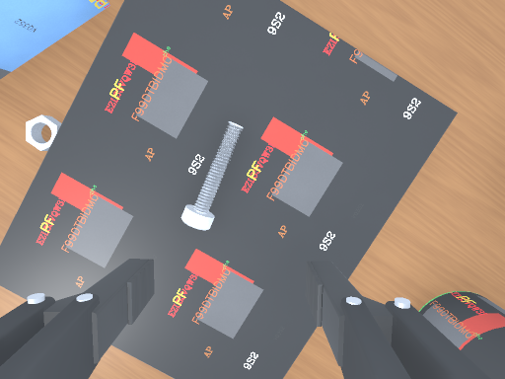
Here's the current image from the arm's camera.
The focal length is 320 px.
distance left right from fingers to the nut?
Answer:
0.127 m to the left.
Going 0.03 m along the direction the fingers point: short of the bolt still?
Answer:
No.
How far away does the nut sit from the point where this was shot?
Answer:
0.206 m.
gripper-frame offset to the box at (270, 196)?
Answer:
0.020 m to the right, 0.034 m up, 0.023 m forward.
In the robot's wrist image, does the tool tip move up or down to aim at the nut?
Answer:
Up.
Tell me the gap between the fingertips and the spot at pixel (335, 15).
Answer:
0.169 m.
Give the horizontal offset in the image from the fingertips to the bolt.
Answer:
0.011 m to the left.
